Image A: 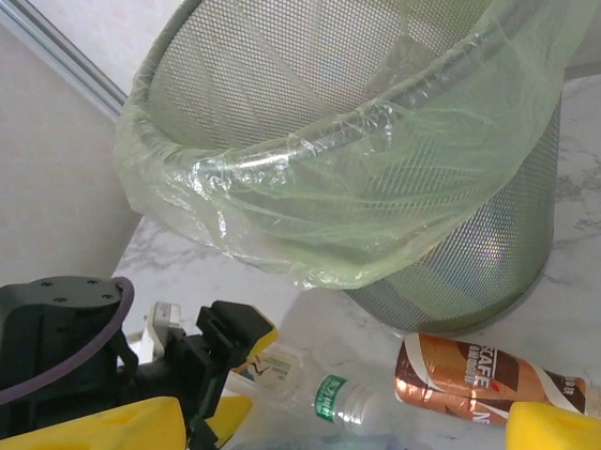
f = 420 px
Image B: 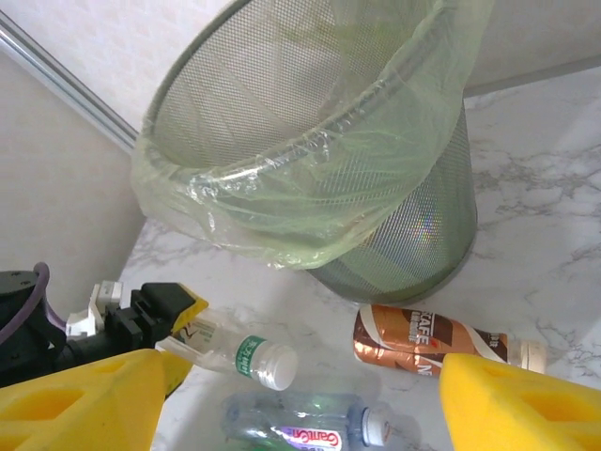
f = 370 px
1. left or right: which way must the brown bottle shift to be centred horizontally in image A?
left
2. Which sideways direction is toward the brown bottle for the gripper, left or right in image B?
right
